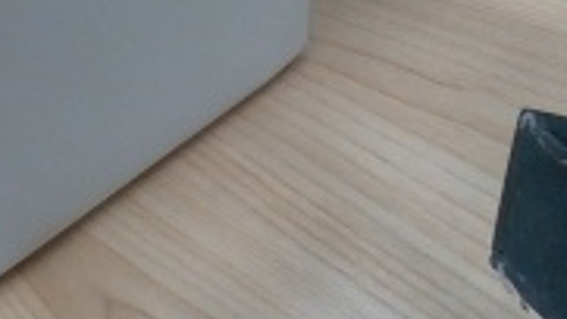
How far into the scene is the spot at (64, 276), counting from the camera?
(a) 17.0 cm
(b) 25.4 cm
a
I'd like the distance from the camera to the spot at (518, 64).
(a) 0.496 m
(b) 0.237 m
b
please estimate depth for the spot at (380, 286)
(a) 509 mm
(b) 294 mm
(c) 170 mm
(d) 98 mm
c
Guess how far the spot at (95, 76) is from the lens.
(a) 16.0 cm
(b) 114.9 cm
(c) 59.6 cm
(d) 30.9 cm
a
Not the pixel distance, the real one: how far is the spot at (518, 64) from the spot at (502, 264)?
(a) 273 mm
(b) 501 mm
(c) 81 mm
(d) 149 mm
d
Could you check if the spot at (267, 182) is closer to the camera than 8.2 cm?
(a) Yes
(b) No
b
